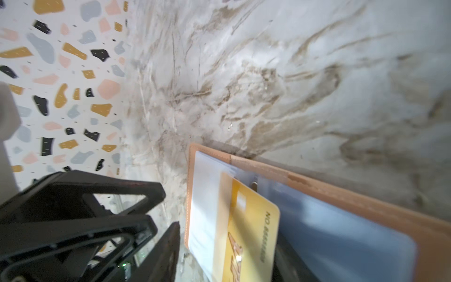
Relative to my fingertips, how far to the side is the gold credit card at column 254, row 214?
0.02 m to the right
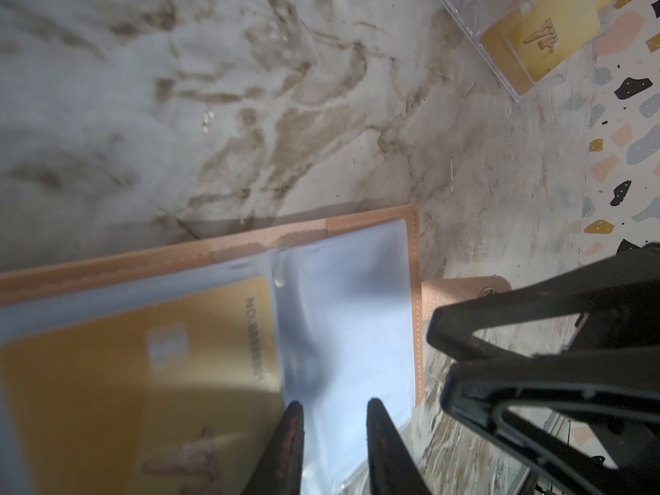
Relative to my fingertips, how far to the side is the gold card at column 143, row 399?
0.05 m to the left
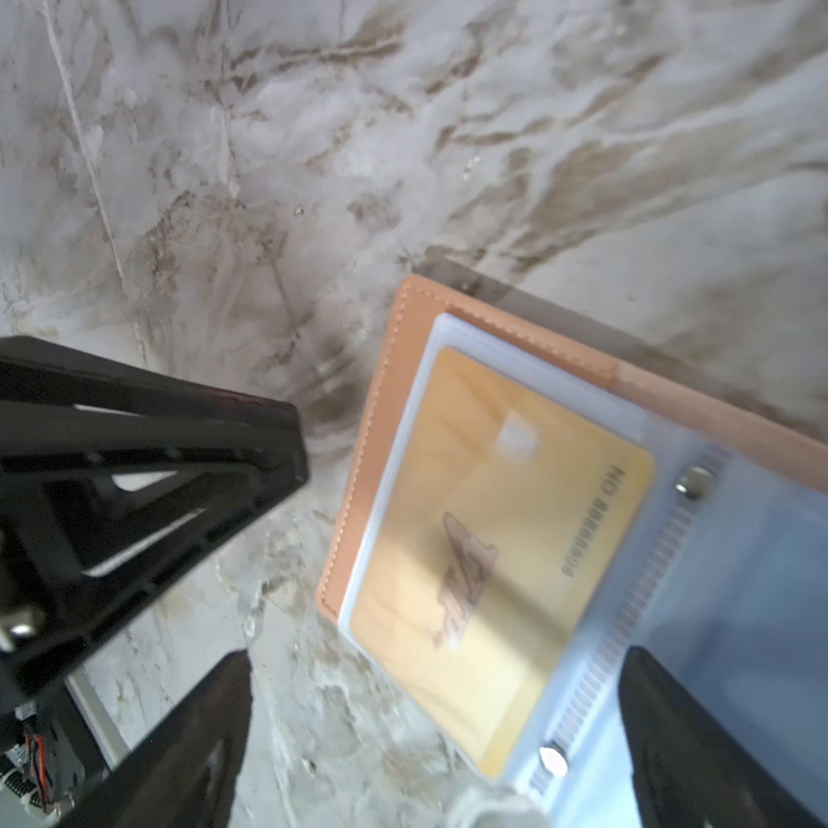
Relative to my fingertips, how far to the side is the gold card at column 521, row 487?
0.02 m to the right
